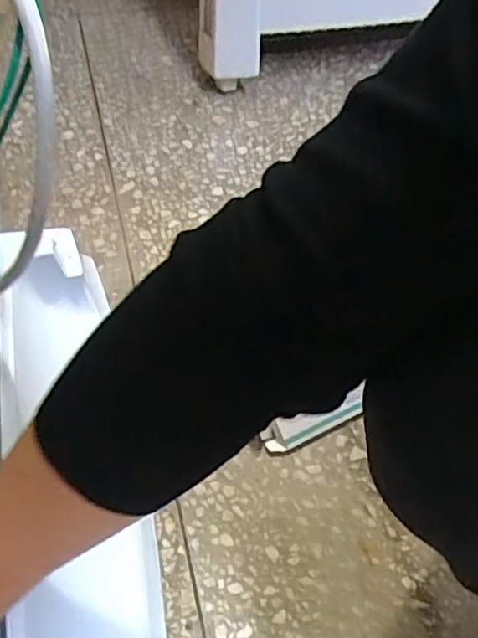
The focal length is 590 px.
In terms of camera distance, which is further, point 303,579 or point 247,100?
point 247,100

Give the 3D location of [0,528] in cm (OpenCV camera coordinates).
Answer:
(-12.3, 10.8, 27.9)

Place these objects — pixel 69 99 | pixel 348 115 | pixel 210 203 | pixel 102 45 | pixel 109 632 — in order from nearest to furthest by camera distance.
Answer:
1. pixel 348 115
2. pixel 109 632
3. pixel 210 203
4. pixel 69 99
5. pixel 102 45

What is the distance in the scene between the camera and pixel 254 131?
81.7cm

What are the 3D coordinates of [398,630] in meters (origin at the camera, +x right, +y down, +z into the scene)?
(0.123, 0.244, 0.446)

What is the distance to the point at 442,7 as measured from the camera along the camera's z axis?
0.726 feet

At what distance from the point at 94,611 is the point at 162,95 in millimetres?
685

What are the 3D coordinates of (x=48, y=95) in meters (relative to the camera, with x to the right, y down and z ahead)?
(-0.107, -0.121, 0.338)

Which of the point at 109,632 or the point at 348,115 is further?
the point at 109,632

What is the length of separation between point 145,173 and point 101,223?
101 millimetres

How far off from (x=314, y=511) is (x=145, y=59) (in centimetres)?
68.5

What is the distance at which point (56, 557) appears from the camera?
28.3 centimetres

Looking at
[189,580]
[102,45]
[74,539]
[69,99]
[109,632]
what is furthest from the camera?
[102,45]

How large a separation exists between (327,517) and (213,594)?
11.9cm

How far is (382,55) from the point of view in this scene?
0.960 metres

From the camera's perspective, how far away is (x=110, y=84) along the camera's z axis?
33.10 inches

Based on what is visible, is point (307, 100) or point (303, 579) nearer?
point (303, 579)

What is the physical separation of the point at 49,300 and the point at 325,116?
1.745 feet

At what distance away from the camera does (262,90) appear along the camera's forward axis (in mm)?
863

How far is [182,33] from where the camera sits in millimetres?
922

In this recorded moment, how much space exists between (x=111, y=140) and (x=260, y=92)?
0.223 meters

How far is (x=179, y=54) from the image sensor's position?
900 millimetres

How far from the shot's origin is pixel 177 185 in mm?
732
